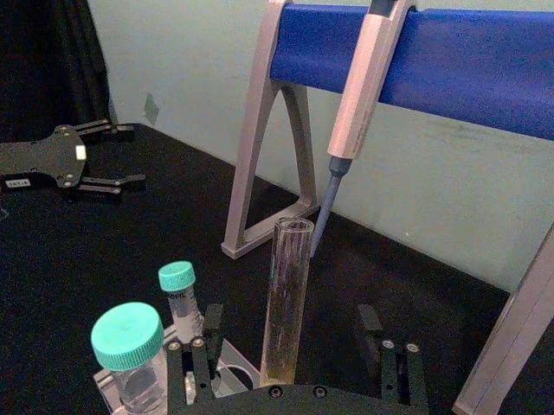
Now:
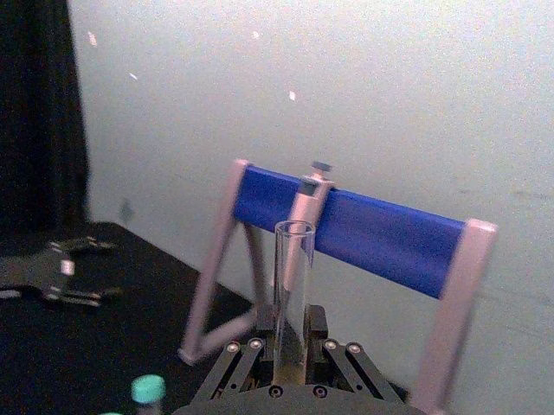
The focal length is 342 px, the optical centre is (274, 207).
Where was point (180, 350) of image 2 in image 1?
[223, 245]
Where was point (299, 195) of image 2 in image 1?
[367, 17]
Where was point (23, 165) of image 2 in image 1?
[35, 64]
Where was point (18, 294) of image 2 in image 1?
[28, 183]
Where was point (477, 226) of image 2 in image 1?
out of view
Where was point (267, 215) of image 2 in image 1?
[315, 67]
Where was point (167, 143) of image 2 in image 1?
[184, 14]
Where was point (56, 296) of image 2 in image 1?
[72, 184]
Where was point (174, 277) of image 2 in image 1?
[208, 172]
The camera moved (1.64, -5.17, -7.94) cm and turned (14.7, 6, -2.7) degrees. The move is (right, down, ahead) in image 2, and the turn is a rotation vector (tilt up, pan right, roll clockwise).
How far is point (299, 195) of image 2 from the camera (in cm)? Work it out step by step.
Match in image 1: (367, 17)
Lens distortion: small
With the camera's turn undone = (367, 17) rotated by (-14.7, -6, 2.7) degrees = (328, 125)
Shift in y = 125 − 195 = -70 px
Pixels from centre = 125 − 207 = -82 px
Depth = (focal length × move down − pixels from centre × move ahead) ÷ shift = (342 × (-5.17) − (-82) × (-7.94)) ÷ (-70) = (-1768.14 − 651.08) ÷ (-70) = -2419.22 ÷ (-70) = 34.6 cm
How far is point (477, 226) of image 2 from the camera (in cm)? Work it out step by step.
Match in image 1: out of view, so can't triangulate
Depth ≈ 27.1 cm
